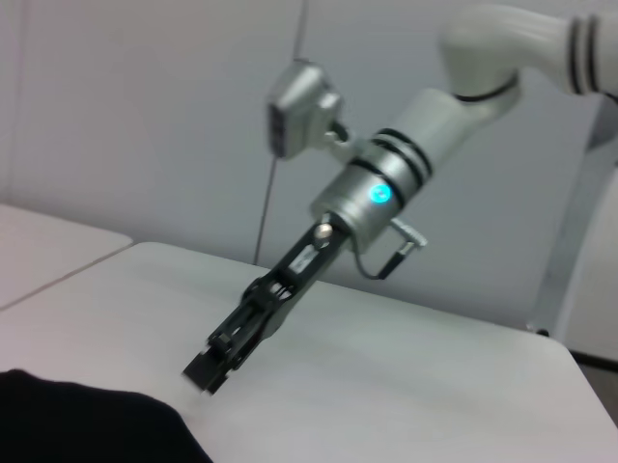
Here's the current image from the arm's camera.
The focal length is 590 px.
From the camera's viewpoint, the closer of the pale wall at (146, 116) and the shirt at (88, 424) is the shirt.
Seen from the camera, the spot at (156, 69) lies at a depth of eighty-two centimetres.
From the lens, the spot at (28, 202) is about eighty-nine centimetres away.
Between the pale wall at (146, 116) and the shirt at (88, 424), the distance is fifty-three centimetres.
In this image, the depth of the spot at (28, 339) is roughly fifty-two centimetres.
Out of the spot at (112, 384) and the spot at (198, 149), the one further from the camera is the spot at (198, 149).
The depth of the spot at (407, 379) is fifty-eight centimetres.
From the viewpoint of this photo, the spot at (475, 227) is eighty centimetres away.
